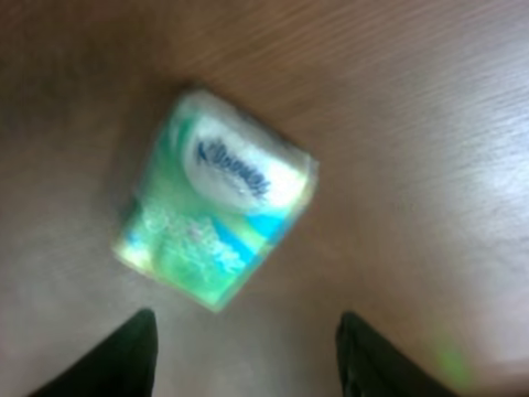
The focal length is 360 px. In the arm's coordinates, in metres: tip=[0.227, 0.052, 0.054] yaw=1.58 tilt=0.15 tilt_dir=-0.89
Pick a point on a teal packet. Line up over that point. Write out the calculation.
Teal packet: pixel (225, 191)
Spot straight below the gripper: (262, 222)
Error right in the picture ≈ -0.014 m
Error up in the picture ≈ 0.012 m
Picture right, in the arm's axes = (cos(yaw), sin(yaw)) = (cos(1.58), sin(1.58)) = (-0.009, 1.000)
Picture up, in the arm's axes = (-sin(yaw), cos(yaw)) = (-1.000, -0.009)
Move = error right · picture right + error up · picture up = -0.014 · (-0.009, 1.000) + 0.012 · (-1.000, -0.009) = (-0.012, -0.014) m
Goal = tip + move = (0.227, 0.052) + (-0.012, -0.014) = (0.215, 0.038) m
Length of the move = √((-0.012)² + (-0.014)²) = 0.018 m
Lined up to begin with (within 0.02 m)? 0.018 < 0.02, so yes
